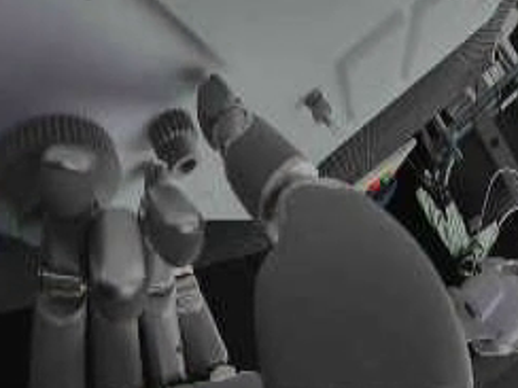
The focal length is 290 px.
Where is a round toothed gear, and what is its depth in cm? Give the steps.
Pixel: (175, 136)
Endpoints: (151, 142), (196, 142)
Size in pixels = 196 - 151 = 45 px
Real size: about 2.0 cm
Distance from the camera = focal length * real size / size in pixels = 290 * 2.0 / 45 = 12.9 cm
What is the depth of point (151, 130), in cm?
12.4
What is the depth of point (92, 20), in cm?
7.0
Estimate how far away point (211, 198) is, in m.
0.24
